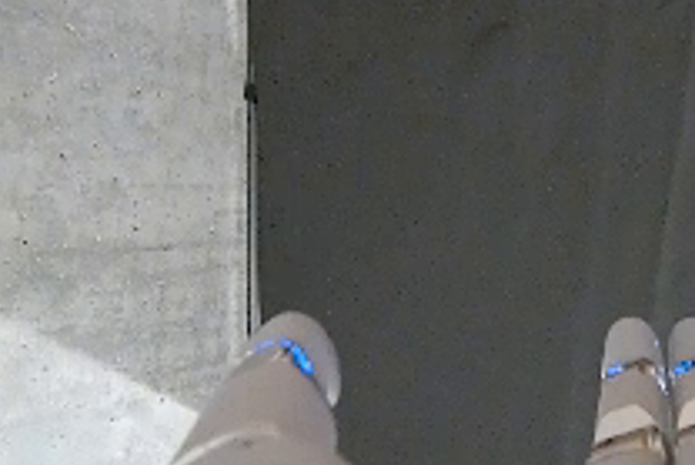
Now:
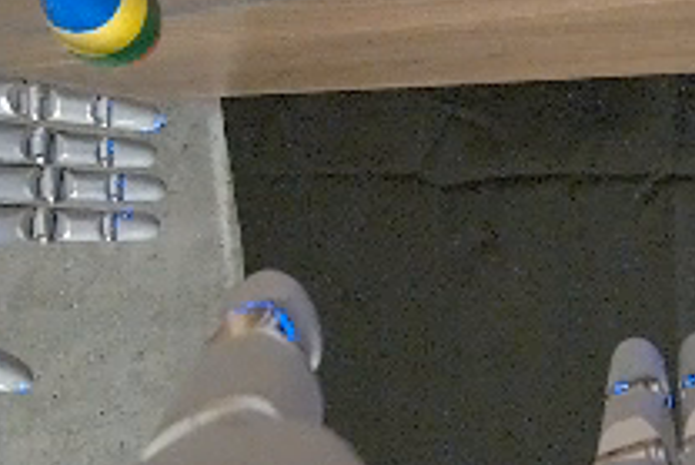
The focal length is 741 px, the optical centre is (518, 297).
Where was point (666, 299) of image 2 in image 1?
[672, 108]
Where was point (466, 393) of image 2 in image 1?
[459, 179]
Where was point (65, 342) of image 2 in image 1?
[58, 63]
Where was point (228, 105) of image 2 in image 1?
out of view
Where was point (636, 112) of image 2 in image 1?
out of view
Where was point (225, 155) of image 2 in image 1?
out of view
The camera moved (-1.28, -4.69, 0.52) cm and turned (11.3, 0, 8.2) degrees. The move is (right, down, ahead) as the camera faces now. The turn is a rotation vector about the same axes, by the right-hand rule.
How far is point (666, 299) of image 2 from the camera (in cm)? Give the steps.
In image 1: (672, 108)
Lens distortion: small, but non-square pixels can throw off triangulation
Depth by eye ≈ 71.4 cm
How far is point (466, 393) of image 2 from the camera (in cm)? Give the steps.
In image 1: (459, 179)
Lens distortion: small, but non-square pixels can throw off triangulation
Depth by eye ≈ 86.8 cm
